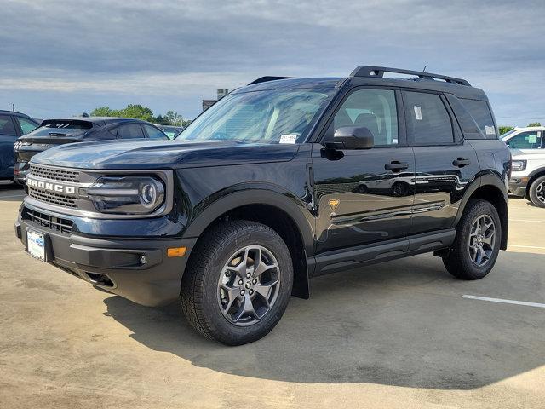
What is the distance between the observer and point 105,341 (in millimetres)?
3570

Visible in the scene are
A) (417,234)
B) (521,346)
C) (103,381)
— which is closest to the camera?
(103,381)

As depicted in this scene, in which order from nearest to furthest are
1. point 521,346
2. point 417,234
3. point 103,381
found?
point 103,381 < point 521,346 < point 417,234

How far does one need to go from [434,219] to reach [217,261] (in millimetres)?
2317

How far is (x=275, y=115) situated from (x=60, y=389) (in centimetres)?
243

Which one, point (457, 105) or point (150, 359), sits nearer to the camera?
point (150, 359)

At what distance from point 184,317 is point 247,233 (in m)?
1.04

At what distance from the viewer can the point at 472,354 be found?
351 cm

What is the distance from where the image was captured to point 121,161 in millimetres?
3182

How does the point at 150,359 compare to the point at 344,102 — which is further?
the point at 344,102

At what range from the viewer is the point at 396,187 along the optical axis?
4.38 metres

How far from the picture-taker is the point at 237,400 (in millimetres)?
2840

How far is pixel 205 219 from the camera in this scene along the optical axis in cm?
324

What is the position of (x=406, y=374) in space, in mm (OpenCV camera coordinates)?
(770, 975, 3176)

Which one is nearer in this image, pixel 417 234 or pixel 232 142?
pixel 232 142

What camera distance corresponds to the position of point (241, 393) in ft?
9.57

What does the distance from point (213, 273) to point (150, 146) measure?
93cm

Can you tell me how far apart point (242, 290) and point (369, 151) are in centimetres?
149

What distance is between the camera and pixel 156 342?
357cm

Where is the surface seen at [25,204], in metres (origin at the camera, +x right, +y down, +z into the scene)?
(-1.72, 0.00, 3.84)

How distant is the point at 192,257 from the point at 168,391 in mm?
785

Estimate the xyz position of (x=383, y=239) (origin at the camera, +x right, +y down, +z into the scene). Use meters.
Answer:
(0.89, 0.28, 4.43)

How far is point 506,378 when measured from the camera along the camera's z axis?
3.17 metres
